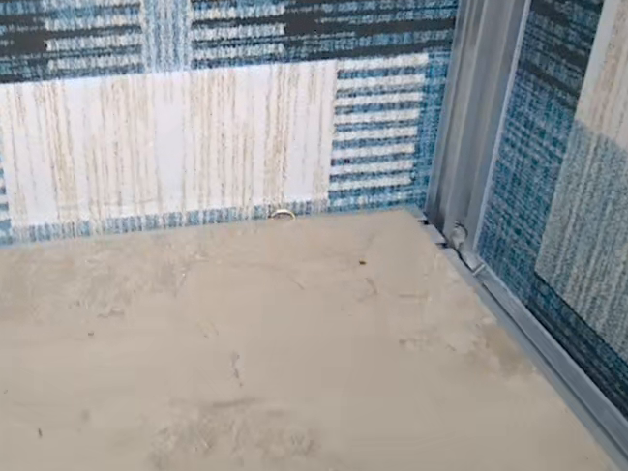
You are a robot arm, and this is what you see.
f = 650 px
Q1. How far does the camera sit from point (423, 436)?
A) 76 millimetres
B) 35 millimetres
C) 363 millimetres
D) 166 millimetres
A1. C)

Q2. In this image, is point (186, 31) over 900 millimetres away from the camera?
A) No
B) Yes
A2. A)

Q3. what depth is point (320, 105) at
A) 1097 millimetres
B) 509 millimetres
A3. B)

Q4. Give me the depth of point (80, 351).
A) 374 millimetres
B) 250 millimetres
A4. A)

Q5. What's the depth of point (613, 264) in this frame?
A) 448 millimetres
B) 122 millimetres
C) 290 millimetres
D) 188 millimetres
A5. A)

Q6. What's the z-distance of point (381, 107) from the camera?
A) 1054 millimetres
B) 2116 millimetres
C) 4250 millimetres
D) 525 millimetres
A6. D)

